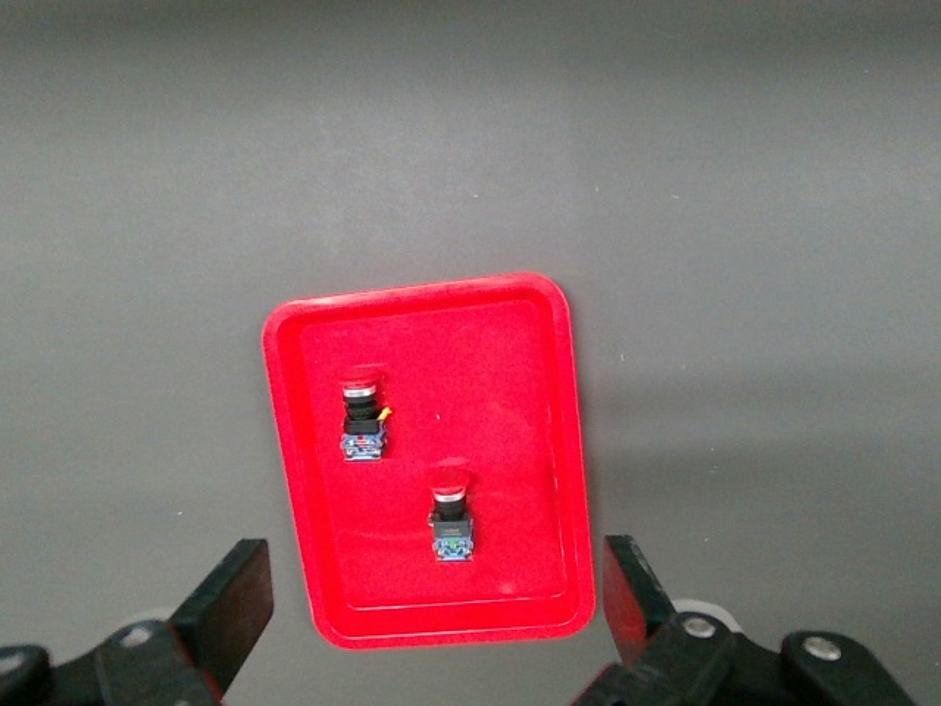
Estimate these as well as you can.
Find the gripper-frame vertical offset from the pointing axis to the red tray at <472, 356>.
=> 3.4 centimetres up
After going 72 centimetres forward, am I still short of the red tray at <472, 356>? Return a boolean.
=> false
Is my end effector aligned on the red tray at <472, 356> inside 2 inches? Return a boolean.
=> true
